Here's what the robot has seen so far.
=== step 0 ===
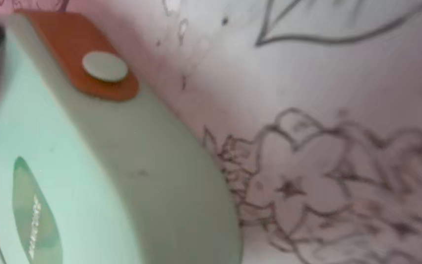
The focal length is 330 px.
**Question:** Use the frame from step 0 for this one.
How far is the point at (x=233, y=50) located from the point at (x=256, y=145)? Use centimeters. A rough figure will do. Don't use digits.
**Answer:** two centimetres

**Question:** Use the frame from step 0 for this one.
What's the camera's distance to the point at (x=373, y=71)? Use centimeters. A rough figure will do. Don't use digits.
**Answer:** six centimetres

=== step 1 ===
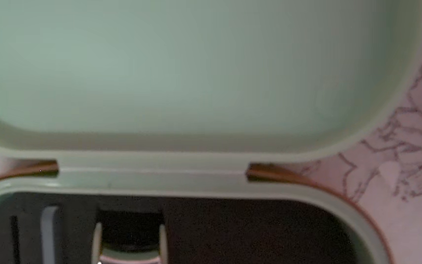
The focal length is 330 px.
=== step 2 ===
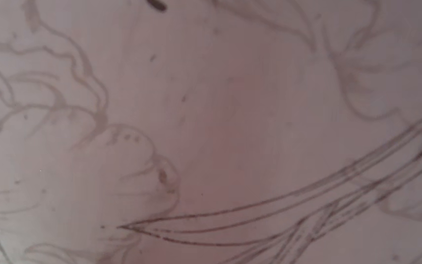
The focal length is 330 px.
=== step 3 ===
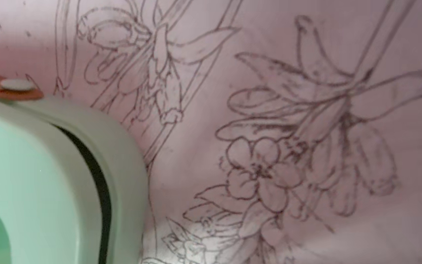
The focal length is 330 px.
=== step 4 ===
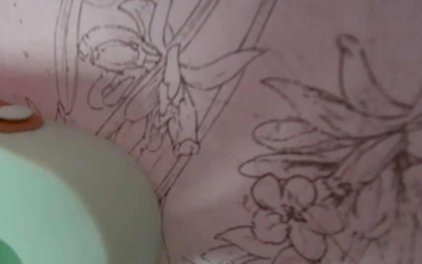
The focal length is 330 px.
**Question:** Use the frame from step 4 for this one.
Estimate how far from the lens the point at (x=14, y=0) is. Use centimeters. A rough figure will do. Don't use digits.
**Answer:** eleven centimetres

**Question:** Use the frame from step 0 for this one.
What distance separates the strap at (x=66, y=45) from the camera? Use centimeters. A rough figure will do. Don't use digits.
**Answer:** nine centimetres

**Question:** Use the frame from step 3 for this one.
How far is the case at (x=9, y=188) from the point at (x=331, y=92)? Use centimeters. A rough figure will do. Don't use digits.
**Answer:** nine centimetres

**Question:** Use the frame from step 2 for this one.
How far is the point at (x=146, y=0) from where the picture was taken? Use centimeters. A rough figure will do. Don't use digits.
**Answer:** eight centimetres

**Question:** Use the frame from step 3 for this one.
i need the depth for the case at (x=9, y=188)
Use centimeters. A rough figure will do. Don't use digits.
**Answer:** nine centimetres

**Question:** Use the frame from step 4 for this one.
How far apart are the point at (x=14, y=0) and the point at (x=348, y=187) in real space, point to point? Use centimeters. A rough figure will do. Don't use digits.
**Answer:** eleven centimetres

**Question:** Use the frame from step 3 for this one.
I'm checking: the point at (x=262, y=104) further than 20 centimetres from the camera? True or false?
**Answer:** false

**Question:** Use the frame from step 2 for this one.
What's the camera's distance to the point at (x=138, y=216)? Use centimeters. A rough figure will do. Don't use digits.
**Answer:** eight centimetres

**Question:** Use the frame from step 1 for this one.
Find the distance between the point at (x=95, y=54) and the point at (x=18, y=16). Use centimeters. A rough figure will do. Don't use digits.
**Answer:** two centimetres

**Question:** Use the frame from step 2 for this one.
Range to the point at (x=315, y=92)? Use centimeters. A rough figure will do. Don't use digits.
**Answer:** nine centimetres

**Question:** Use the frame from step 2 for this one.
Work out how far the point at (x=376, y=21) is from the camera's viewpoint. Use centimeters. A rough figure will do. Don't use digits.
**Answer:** nine centimetres

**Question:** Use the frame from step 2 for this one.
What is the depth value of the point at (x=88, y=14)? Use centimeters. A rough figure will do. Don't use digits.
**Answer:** seven centimetres

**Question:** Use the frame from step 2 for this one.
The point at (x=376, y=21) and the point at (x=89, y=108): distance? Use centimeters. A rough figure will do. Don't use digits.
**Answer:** seven centimetres

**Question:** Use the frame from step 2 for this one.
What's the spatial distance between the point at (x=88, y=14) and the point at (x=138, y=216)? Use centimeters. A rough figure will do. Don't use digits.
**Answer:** five centimetres

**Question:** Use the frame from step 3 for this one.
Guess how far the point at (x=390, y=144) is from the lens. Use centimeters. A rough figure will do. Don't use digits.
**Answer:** nine centimetres

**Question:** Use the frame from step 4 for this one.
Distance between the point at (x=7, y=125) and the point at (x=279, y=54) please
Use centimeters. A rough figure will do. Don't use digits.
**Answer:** eight centimetres

